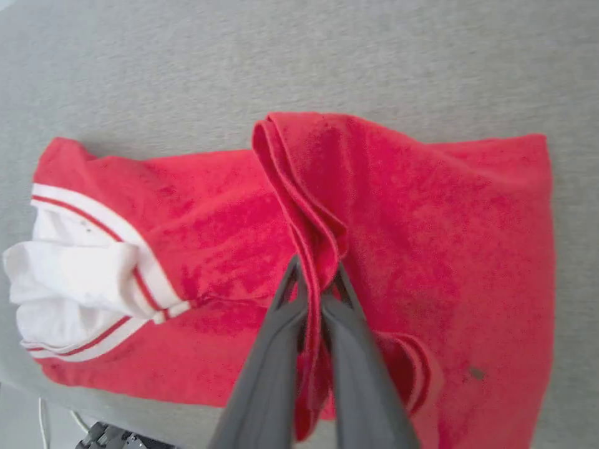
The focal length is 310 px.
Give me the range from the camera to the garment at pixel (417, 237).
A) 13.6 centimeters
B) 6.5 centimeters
A) 13.6 centimeters
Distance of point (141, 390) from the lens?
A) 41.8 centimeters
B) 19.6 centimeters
B) 19.6 centimeters
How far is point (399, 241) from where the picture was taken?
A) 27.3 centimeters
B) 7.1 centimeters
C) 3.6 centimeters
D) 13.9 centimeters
D) 13.9 centimeters
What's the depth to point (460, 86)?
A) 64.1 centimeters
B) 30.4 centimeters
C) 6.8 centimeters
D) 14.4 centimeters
D) 14.4 centimeters
